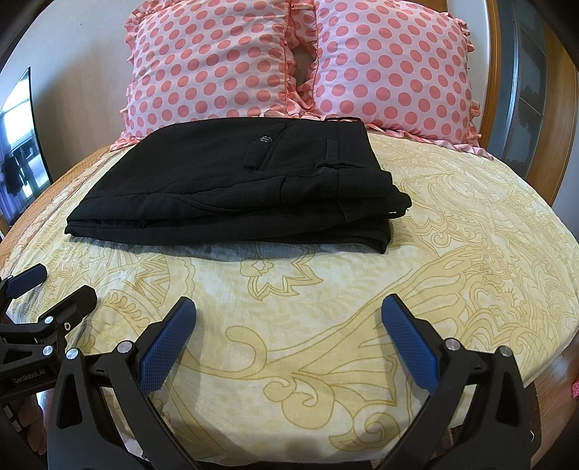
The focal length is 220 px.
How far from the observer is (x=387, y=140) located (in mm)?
339

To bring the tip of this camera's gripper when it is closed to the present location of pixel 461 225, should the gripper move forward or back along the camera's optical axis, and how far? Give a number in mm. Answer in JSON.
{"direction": "forward", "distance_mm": 29}

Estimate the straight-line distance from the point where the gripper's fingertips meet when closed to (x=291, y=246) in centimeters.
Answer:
3.4

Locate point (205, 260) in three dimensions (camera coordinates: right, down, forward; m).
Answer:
(-0.055, 0.016, 0.139)

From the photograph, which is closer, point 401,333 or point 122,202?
point 401,333

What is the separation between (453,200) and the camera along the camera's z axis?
0.19 m

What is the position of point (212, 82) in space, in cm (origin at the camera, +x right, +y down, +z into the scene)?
(-15.9, -31.5, 36.3)

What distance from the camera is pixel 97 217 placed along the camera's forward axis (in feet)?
0.47

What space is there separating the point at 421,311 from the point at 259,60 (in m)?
0.49

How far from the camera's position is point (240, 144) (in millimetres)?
230

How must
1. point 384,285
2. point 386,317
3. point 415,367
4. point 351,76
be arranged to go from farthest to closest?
point 351,76
point 384,285
point 386,317
point 415,367

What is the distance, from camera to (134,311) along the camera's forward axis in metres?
0.11

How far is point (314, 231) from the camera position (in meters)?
0.14

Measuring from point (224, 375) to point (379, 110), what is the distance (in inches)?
17.87

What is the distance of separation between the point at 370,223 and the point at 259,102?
380 millimetres

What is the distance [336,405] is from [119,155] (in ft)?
1.82

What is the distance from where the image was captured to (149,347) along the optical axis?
0.209 feet

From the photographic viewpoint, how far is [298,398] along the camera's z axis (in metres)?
0.08

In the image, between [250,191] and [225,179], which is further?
[225,179]

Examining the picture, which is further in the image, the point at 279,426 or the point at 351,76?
the point at 351,76

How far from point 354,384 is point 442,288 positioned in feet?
0.26

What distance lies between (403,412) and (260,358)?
0.238 feet

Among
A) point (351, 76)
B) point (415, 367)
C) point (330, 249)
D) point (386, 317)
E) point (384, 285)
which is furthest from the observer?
point (351, 76)

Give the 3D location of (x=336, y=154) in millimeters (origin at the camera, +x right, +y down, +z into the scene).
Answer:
(41, -73, 190)

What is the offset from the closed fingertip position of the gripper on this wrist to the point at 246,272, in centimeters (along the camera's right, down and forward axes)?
(-2.7, -1.4, 0.2)

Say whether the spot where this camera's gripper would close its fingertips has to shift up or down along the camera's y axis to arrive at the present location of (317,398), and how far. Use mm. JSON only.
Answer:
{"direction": "down", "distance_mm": 34}

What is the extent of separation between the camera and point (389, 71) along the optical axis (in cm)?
30.5
